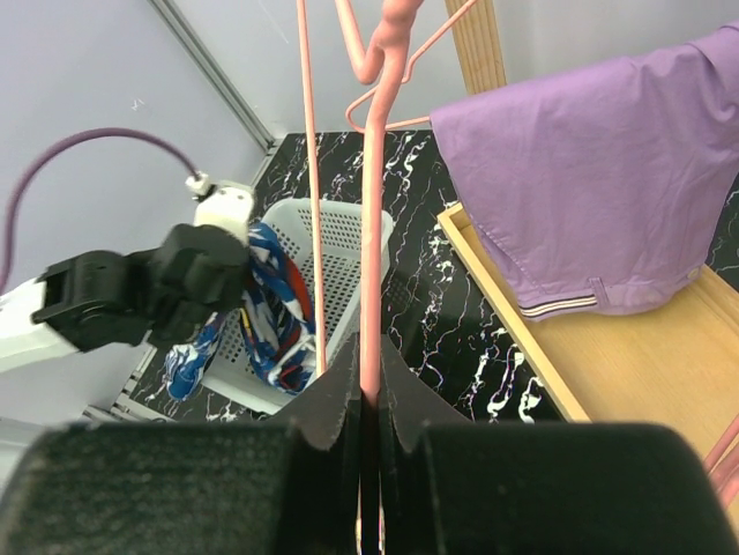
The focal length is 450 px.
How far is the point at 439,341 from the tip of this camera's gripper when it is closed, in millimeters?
542

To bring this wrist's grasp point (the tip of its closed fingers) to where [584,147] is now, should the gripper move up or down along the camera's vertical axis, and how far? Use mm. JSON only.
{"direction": "up", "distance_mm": 134}

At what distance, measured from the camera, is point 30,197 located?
2.475 feet

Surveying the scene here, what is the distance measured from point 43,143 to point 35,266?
210 millimetres

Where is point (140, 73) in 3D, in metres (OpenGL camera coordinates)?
(-0.457, 0.408, -0.874)

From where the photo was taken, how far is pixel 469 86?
548 mm

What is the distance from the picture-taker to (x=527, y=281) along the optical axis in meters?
0.54

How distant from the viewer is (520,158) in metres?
0.40

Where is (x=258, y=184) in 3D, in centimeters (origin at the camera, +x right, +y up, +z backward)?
(-27.4, 23.1, -106.5)

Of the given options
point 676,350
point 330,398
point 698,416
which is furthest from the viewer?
point 676,350

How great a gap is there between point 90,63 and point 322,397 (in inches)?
37.79

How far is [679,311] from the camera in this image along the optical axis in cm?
56.6

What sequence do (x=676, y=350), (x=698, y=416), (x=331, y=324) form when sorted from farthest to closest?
(x=331, y=324) → (x=676, y=350) → (x=698, y=416)

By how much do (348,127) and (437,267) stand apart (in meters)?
0.46

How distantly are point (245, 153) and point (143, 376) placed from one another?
580 millimetres

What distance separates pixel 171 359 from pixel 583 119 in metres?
0.59

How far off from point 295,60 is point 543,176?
2.223 feet

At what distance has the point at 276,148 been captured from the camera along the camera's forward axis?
1142mm

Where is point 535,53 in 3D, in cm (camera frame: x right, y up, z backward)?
(25.4, 36.0, -70.6)

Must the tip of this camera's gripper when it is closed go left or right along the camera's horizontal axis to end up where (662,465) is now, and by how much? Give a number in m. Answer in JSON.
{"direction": "right", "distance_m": 0.022}

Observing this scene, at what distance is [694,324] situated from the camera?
551mm

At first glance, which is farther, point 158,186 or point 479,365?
point 158,186

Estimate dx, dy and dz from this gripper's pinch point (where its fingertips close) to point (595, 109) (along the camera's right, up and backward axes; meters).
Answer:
(0.178, 0.157, -0.207)

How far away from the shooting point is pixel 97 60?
0.81 metres

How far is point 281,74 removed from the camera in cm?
95.5

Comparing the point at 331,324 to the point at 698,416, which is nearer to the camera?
the point at 698,416

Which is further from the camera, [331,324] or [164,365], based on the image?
[164,365]
